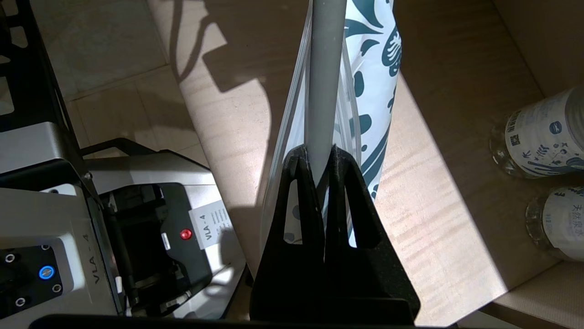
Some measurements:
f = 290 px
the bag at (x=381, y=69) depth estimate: 0.136 m.
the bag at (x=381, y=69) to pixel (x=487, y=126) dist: 0.236 m.
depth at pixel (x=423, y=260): 0.271 m.
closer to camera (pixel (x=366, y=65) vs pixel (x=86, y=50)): Pixel (x=366, y=65).
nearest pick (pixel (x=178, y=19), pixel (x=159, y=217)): Pixel (x=178, y=19).
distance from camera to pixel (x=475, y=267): 0.276 m.
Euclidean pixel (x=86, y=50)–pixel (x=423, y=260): 1.249 m.
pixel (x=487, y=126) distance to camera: 0.307 m.
